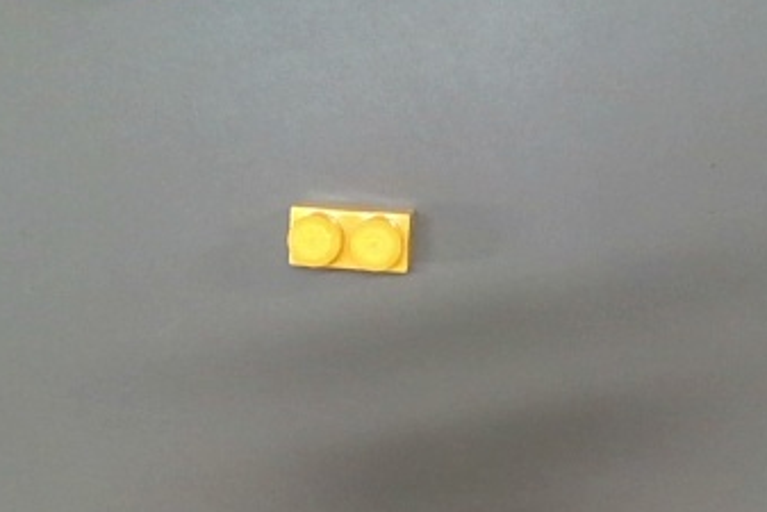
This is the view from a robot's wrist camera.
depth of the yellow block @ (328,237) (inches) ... 17.9
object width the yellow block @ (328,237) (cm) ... 3.1
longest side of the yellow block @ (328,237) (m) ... 0.063
